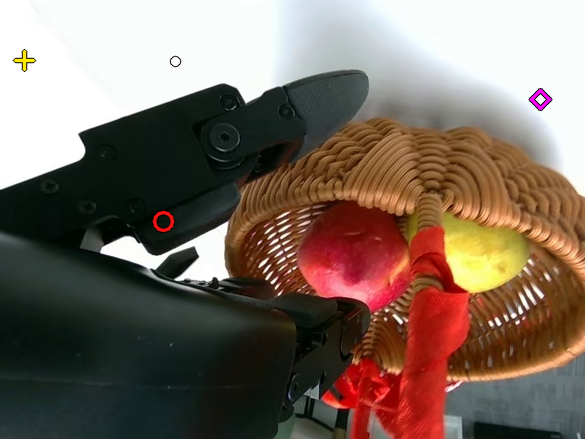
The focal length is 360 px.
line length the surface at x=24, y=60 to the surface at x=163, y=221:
260mm.
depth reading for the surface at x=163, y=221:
78mm.
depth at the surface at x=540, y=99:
182mm.
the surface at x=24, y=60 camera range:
249mm.
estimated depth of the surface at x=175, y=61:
220mm.
